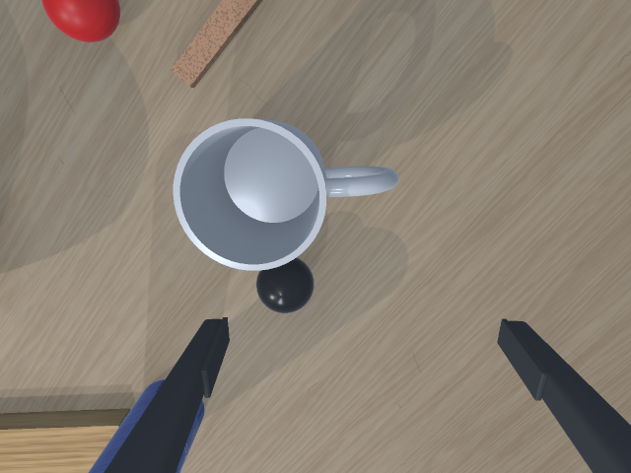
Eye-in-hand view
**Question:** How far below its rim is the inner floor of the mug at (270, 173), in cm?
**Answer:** 8.0 centimeters.

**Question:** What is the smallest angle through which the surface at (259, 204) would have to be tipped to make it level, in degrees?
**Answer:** 0 deg.

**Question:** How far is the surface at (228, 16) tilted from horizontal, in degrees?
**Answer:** 0 deg.

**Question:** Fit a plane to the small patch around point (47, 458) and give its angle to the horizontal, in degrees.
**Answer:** 0 deg.

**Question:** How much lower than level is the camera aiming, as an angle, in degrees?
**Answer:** 73 deg.

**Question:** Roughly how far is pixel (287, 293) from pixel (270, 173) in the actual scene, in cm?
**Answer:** 8.2 centimeters.

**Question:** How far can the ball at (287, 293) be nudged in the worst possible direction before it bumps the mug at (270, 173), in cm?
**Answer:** 1.6 centimeters.

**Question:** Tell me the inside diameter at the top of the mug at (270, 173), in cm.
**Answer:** 6.9 centimeters.

